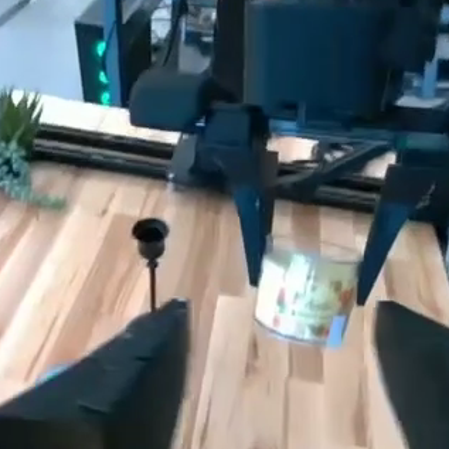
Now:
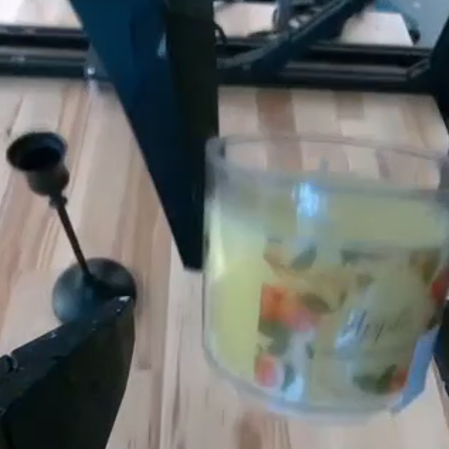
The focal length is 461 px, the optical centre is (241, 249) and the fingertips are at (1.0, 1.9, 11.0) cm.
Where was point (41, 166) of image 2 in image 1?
[150, 240]
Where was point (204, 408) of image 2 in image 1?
[225, 436]
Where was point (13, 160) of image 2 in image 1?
[134, 233]
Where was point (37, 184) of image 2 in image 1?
[144, 251]
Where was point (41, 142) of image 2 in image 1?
[152, 224]
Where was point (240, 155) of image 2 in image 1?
[278, 242]
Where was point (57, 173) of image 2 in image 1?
[158, 246]
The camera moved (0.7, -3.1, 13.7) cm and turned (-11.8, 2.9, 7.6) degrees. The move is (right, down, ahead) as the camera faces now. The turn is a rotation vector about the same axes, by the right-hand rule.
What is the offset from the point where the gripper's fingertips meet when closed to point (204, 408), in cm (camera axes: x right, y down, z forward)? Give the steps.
Match in image 1: (225, 436)
Lens distortion: small
With the camera's turn undone = (225, 436) rotated by (11.8, -2.9, -7.6) degrees = (221, 335)
Shift in y = 335 - 408 = -73 px
Pixels from centre = 335 - 249 = 86 px
Depth = (focal length * move down - pixels from centre * move ahead) / shift = (461 * (-3.1) - 86 * 13.7) / (-73) = (-1429.1 - 1178.2) / (-73) = -2607.3 / (-73) = 35.7 cm
Right of the camera = (x - centre x) * depth / focal length = (204 - 241) * 35.7 / 461 = -2.9 cm
Down from the camera = (y - centre y) * depth / focal length = (408 - 249) * 35.7 / 461 = 12.3 cm
From the fingertips = (right, down, depth) - fingertips = (-2.9, 12.3, 35.7) - (1.0, 1.9, 11.0) = (-3.9, 10.4, 24.7) cm
Between the fingers? no
